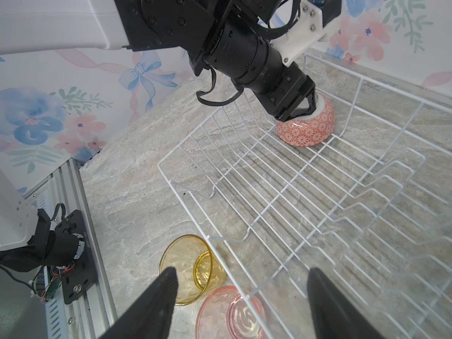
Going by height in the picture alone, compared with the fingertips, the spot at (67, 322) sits lower.
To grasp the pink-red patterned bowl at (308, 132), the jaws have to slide right.
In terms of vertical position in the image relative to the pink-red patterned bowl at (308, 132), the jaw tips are further down.
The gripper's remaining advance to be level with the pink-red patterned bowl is 0.27 m.
